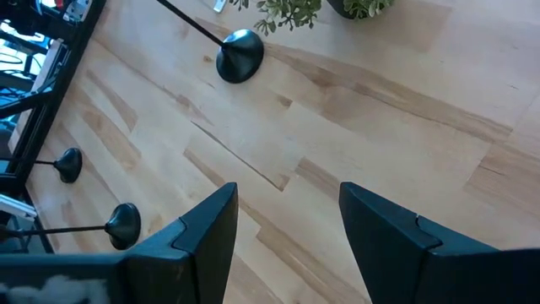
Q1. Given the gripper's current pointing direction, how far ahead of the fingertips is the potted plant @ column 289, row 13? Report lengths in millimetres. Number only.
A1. 124

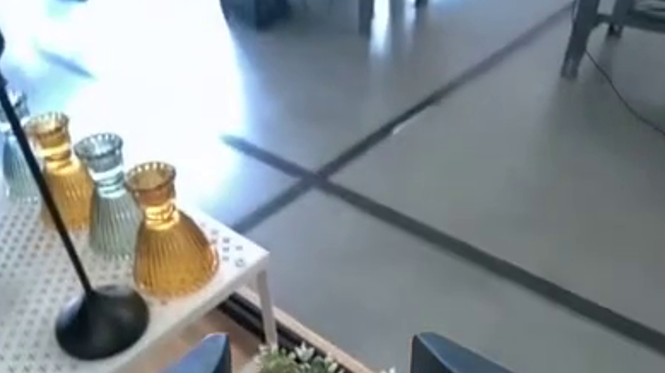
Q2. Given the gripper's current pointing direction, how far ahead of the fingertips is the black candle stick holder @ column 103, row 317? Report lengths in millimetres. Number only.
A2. 263

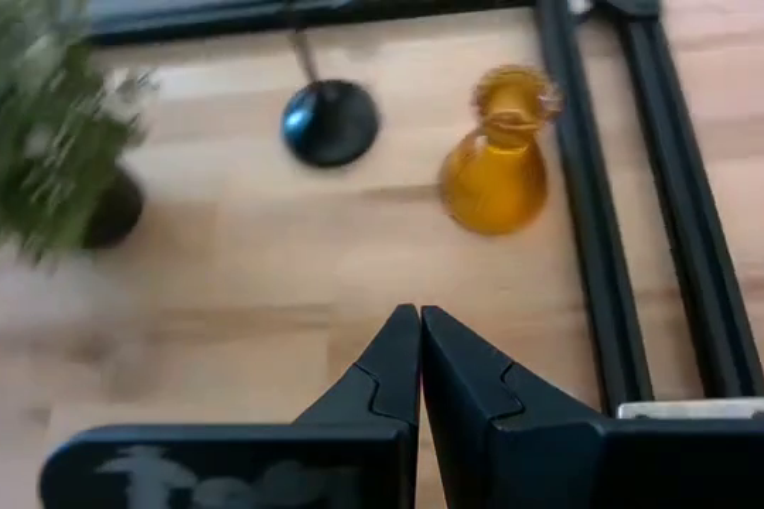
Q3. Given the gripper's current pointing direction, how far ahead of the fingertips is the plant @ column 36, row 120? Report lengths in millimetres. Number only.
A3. 94

